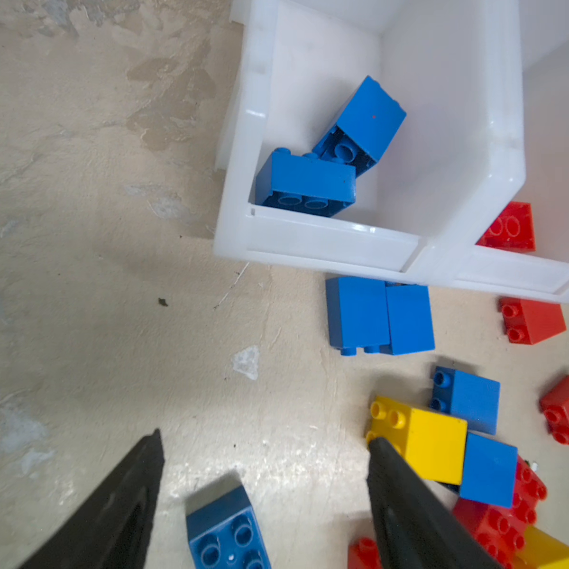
Prompt: Keeping the blue lego @ (x=223, y=530) visible while masking the yellow lego @ (x=425, y=435), from which side of the image should a card slide in: right or left?
Response: Right

Prompt: If a tool sweeps the blue brick @ (x=466, y=396) leftward in the camera image, does the blue brick @ (x=466, y=396) get closer to the blue lego @ (x=223, y=530)?
Response: Yes

Prompt: Which side of centre would the blue brick @ (x=466, y=396) appear on in a copy of this photo wrongly mirrored left-to-right twice, left or right?
Response: Right

